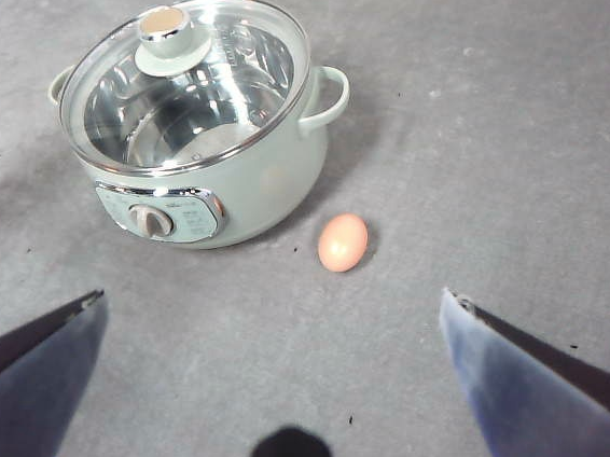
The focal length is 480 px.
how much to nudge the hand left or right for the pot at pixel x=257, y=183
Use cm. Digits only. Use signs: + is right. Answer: -2.4
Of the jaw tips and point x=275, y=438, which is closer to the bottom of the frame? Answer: point x=275, y=438
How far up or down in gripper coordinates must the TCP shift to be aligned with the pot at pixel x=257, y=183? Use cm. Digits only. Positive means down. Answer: 5.8
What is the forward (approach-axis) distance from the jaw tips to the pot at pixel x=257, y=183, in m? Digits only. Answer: 0.283
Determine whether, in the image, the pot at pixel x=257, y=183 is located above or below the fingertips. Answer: above
